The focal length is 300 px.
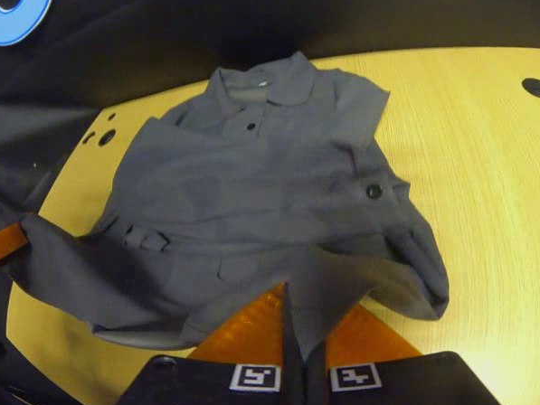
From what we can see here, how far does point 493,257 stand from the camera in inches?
8.52

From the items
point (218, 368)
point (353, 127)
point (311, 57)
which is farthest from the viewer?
point (311, 57)

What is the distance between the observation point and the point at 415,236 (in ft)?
0.803

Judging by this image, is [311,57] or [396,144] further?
[311,57]

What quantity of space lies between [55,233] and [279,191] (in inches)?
9.17

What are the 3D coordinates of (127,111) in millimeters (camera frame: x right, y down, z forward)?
(-365, -243, 633)

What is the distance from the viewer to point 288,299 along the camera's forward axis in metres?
0.135

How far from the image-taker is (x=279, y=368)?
76 mm

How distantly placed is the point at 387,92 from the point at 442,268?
27.1 cm

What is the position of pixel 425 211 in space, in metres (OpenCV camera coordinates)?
(0.160, 0.015, 0.271)

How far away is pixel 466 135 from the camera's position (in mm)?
298

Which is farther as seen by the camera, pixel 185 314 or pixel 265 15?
pixel 265 15

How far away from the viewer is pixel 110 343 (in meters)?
0.290

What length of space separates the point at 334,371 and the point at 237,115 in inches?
17.54

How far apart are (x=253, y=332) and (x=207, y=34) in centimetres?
49.3

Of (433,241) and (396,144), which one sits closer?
(433,241)

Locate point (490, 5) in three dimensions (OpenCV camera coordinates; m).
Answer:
(0.352, -0.344, 0.255)

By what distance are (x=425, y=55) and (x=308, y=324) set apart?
1.730 feet

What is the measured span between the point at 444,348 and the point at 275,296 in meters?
0.184

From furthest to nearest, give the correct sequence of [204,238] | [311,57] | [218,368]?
[311,57]
[204,238]
[218,368]

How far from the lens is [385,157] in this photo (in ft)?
1.060

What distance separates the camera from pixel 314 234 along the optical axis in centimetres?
25.9

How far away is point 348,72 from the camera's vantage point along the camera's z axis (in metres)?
0.405
